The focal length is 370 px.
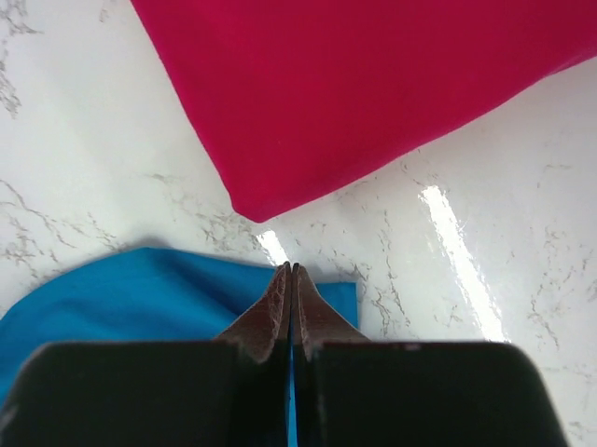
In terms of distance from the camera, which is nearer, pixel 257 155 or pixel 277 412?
pixel 277 412

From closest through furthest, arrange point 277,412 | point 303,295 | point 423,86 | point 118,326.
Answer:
1. point 277,412
2. point 303,295
3. point 423,86
4. point 118,326

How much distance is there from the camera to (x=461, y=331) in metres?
0.192

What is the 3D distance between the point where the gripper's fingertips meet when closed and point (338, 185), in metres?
0.046

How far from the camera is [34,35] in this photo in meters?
0.210

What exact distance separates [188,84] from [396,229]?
0.397 feet

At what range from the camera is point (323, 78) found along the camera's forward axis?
0.483ft

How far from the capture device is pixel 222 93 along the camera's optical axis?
0.159 metres

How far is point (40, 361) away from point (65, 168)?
23.4cm

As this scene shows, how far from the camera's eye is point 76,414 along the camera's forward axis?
0.098ft

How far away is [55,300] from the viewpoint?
0.811 ft

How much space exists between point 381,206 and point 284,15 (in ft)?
0.320

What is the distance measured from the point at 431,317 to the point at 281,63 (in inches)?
5.77

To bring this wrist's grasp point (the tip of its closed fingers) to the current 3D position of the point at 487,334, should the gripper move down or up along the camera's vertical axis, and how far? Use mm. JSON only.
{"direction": "down", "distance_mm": 37}

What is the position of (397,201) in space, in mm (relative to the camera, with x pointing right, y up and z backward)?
(51, 11, -183)

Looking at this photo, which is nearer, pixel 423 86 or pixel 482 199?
pixel 423 86

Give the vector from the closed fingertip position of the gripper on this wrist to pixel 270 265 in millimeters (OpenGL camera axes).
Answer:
(-13, -3, -60)

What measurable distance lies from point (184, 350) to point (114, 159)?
0.214 m

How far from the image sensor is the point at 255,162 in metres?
0.157

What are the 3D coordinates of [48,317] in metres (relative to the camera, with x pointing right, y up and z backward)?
(-0.172, -0.065, -0.251)

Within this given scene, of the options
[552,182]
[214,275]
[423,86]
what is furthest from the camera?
[214,275]

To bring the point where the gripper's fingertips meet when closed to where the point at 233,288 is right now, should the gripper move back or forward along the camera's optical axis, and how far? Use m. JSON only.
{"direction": "forward", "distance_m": 0.065}

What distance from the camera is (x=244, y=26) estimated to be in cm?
15.3

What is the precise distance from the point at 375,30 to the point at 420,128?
0.136ft

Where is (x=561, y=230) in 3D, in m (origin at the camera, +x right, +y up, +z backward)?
(0.124, -0.003, -0.169)

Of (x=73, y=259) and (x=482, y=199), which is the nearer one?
(x=482, y=199)

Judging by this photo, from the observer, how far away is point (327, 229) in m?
0.196
